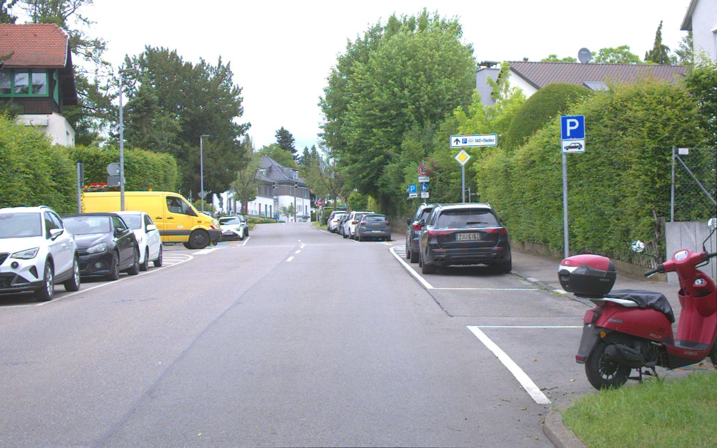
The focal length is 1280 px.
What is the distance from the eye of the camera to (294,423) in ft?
29.6

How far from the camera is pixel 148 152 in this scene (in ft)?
213

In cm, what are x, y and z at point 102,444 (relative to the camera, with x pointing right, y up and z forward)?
(-161, -142, 813)

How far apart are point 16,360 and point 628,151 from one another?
13.9 metres

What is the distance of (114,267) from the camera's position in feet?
84.9

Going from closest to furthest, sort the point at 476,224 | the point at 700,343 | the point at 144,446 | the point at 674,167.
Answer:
the point at 144,446
the point at 700,343
the point at 674,167
the point at 476,224

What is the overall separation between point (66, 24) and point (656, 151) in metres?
53.3

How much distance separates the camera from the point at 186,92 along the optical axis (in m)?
79.8

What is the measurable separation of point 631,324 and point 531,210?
1061 inches

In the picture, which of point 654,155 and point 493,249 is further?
point 493,249

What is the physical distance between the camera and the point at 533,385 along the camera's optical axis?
1094 centimetres

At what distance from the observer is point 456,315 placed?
17047 millimetres

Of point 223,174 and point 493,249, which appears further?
point 223,174

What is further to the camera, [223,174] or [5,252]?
[223,174]

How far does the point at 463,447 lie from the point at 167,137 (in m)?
69.3

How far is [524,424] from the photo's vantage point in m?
9.17

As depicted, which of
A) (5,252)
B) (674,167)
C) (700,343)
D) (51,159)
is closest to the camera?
(700,343)

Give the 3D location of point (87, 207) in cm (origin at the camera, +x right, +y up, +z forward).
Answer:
(-842, 39, 4013)

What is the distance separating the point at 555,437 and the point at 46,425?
3487mm

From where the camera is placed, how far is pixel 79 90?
73.5 meters

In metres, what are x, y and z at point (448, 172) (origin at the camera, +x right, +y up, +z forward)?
(4.98, 2.53, 68.88)

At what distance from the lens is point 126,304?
19.0 metres

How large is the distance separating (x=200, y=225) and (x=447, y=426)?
41.7 metres
